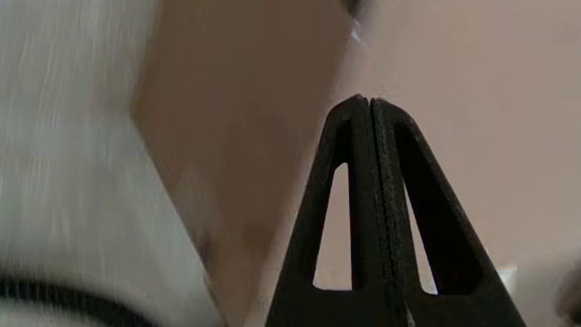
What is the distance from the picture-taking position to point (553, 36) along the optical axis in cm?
26.6

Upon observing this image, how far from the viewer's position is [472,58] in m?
0.242

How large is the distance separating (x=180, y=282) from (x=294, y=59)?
0.322m

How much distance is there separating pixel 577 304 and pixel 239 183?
95.7 cm

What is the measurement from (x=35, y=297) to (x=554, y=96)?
0.317m

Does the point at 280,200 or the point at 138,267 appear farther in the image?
the point at 138,267

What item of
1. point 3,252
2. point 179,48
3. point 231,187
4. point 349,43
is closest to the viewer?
point 349,43

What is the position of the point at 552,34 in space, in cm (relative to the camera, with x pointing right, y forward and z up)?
(12.4, 26.5, 6.1)

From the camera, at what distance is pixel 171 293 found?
484 millimetres

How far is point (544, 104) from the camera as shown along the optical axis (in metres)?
0.289

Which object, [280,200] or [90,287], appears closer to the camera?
[280,200]

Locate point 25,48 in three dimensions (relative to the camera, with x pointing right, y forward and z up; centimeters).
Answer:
(-13.4, 29.5, 5.8)

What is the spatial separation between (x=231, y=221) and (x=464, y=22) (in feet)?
0.407

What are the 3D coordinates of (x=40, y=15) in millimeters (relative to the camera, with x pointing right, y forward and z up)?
(-123, 288, 73)

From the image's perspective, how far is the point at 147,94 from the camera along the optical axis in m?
0.330

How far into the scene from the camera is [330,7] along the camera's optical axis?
0.611 ft

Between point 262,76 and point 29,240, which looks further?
point 29,240

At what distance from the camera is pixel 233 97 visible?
24.0 cm

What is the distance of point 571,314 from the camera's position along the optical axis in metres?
1.006

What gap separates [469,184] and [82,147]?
0.737ft

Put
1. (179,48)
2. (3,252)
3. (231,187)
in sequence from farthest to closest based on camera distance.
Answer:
(3,252) → (179,48) → (231,187)

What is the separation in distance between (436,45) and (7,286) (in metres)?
0.287

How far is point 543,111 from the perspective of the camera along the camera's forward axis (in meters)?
0.291
